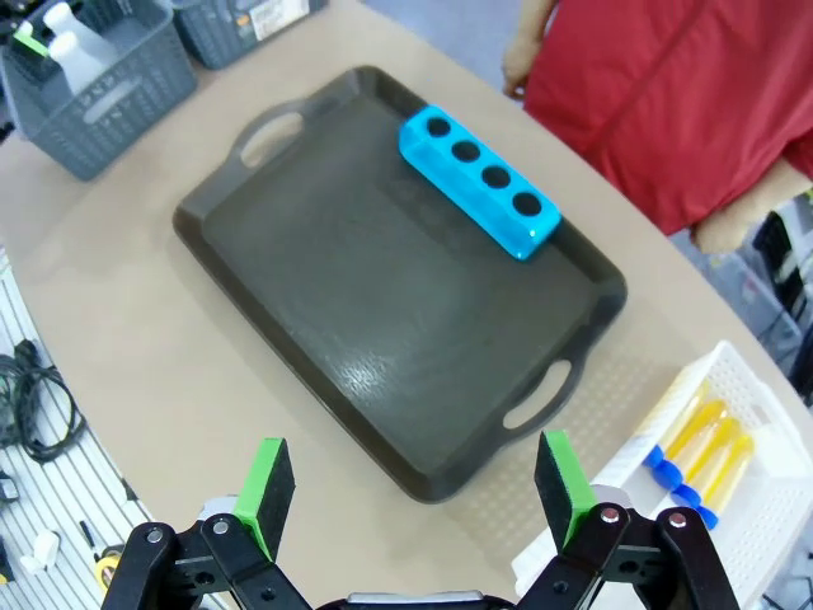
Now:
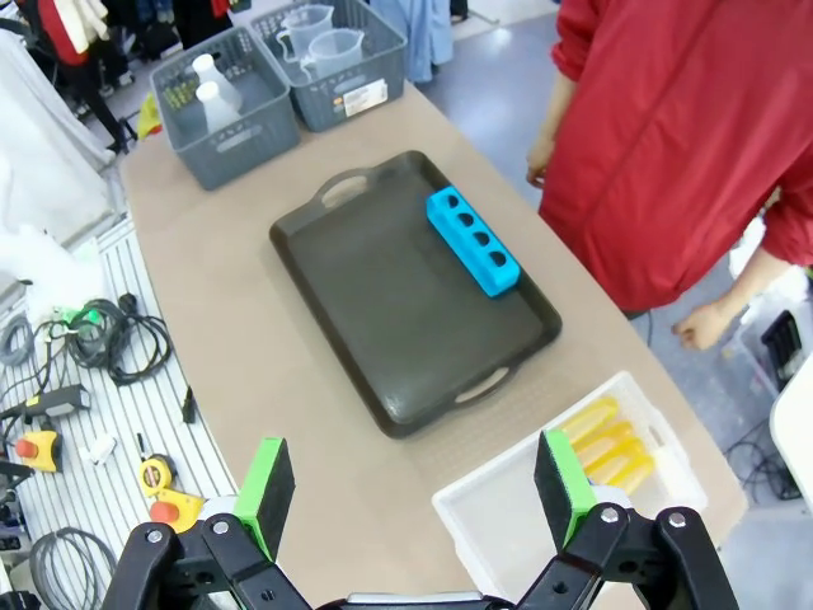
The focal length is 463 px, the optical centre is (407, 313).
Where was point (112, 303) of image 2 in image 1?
[9, 357]
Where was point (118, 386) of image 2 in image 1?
[42, 465]
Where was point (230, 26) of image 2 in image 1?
out of view
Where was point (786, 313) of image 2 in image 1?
[773, 214]
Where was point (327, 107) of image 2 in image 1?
[229, 32]
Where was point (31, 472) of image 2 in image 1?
out of view
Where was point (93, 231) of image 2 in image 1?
out of view
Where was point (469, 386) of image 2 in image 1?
[519, 399]
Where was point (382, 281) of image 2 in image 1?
[356, 263]
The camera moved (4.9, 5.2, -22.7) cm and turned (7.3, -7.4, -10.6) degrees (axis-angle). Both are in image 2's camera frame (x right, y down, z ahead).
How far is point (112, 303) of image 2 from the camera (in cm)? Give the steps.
In image 1: (9, 357)
Lens distortion: too large to triangulate
Depth ≈ 82.8 cm
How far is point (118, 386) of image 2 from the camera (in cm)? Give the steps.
In image 1: (42, 465)
Lens distortion: too large to triangulate
Depth ≈ 78.3 cm
